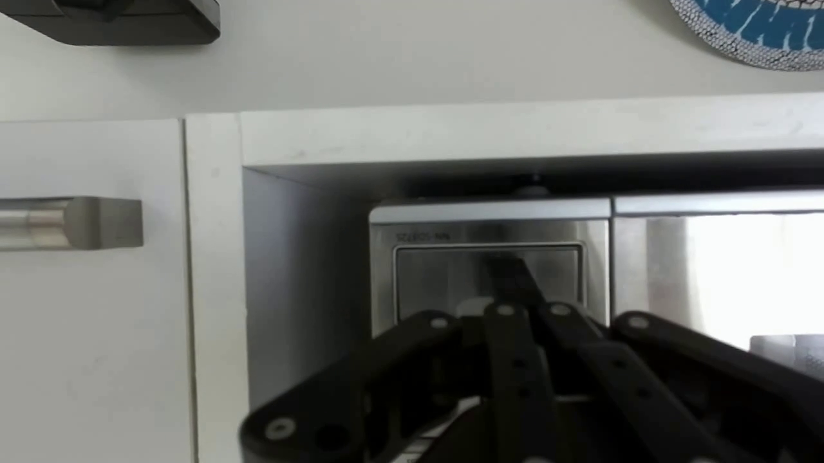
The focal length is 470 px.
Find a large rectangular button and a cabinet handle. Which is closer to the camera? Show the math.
Large rectangular button: pixel (425, 277), depth: about 17.1 cm
Cabinet handle: pixel (71, 222), depth: about 13.5 cm
Comparison: 13.5 < 17.1
Closer to the camera: cabinet handle
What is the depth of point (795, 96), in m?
0.158
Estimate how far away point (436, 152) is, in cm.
15.9
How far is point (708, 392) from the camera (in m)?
0.106
